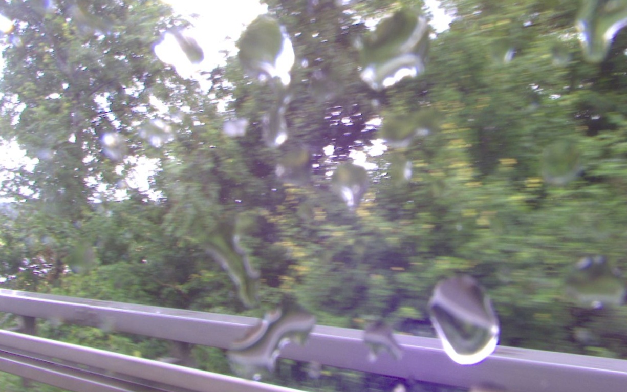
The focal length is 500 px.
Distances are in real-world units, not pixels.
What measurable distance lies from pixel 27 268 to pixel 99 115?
3.32 metres

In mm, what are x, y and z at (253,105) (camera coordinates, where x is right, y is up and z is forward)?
(-632, 927, 5521)

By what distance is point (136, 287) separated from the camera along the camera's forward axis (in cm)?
697

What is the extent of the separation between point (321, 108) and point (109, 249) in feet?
13.7

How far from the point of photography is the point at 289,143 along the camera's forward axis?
590 centimetres

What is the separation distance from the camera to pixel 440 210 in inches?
182

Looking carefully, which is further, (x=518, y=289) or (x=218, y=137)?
(x=218, y=137)

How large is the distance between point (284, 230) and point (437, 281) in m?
2.30

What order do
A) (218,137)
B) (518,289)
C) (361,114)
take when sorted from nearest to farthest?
(518,289), (218,137), (361,114)

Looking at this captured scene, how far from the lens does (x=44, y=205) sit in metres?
9.11

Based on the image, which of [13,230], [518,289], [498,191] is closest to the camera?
[518,289]

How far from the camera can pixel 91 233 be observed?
8.52m

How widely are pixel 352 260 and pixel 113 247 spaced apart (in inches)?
176

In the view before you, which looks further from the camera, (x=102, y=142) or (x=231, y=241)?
(x=102, y=142)

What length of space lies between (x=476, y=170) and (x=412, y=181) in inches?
34.0

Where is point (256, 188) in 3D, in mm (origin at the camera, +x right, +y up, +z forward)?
(-674, 80, 6135)

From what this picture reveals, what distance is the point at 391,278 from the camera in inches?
174

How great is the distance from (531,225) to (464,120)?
1.19 metres

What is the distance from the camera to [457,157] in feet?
14.3

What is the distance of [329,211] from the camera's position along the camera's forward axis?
198 inches

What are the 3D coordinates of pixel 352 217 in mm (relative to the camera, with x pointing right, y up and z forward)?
(386, -195, 4813)

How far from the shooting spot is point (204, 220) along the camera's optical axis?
6.06m

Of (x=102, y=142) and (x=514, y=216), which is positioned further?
(x=102, y=142)
